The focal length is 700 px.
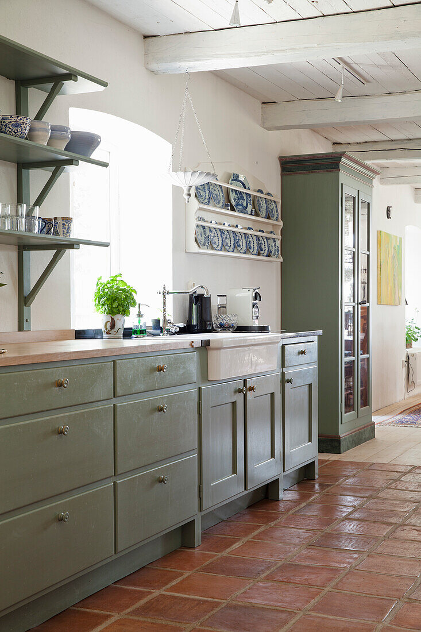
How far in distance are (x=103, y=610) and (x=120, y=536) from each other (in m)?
0.26

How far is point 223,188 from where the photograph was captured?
4.64 metres

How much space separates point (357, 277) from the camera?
5.70 m

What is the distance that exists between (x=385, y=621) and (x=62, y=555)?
3.55ft

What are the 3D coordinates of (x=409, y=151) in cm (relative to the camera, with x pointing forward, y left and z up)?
(661, -187, 155)

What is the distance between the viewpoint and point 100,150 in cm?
399

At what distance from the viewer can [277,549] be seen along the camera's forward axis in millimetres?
3039

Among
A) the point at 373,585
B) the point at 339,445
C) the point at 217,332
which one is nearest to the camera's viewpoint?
the point at 373,585

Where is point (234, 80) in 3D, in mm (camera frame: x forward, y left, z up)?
(4777, -165, 1605)

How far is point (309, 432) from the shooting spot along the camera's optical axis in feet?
14.3

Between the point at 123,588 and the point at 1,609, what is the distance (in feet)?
2.23

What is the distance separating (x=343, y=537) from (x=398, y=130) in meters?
4.14

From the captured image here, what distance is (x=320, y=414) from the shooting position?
5.33 metres

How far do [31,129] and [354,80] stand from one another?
2876 mm

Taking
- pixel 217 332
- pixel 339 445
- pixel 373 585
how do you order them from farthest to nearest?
1. pixel 339 445
2. pixel 217 332
3. pixel 373 585

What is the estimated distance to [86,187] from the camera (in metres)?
3.90

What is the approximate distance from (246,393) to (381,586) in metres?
1.17

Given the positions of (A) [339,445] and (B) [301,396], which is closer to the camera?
(B) [301,396]

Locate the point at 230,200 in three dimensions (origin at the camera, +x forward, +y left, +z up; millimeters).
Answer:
(4699, -135, 777)

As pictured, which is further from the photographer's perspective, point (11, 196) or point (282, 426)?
point (282, 426)

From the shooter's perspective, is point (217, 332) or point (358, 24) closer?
point (358, 24)

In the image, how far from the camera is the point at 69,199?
3299mm

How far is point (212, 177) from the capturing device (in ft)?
12.6
